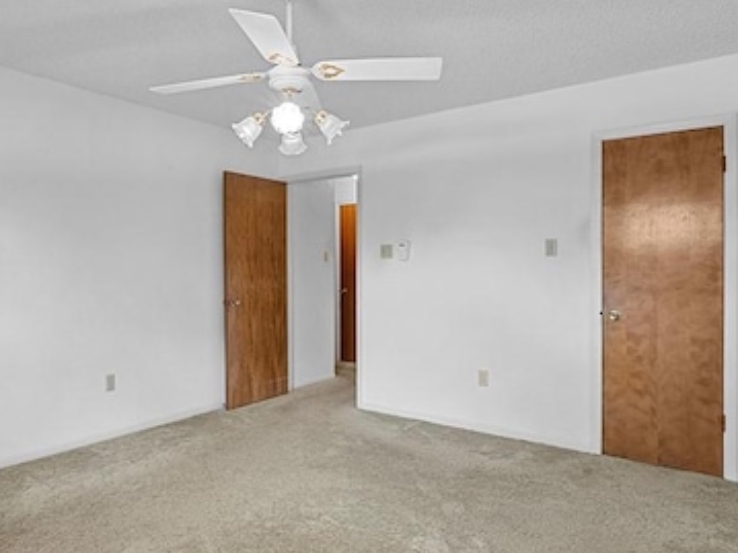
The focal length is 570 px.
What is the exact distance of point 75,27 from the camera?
8.76 feet

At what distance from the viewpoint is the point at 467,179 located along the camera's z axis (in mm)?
4478

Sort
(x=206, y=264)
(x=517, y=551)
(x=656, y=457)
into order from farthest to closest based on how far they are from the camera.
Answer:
(x=206, y=264), (x=656, y=457), (x=517, y=551)

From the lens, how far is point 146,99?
12.8 feet

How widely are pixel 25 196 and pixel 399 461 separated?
9.35 ft

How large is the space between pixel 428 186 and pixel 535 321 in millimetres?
1291

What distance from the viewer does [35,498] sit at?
273 cm

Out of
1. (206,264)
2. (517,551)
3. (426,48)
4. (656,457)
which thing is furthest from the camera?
(206,264)

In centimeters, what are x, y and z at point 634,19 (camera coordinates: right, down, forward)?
(124, -125, 309)

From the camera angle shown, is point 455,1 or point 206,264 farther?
point 206,264

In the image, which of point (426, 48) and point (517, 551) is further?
point (426, 48)

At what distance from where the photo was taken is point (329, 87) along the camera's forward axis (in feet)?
12.6

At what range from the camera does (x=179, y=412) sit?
4.33 meters

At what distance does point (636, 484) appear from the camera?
3507mm

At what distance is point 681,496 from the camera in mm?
3373

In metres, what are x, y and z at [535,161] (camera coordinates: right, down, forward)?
(1.09, -0.79, 4.23)

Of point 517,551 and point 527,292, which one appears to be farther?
point 527,292

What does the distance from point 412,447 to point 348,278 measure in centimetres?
362

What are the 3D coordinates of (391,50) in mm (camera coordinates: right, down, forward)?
(92, -1237, 3229)

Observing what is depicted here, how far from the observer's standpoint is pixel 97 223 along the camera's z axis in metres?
3.69

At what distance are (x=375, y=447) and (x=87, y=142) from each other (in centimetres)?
284

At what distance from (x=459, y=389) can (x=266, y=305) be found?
1.84 m

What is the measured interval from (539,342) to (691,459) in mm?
1056
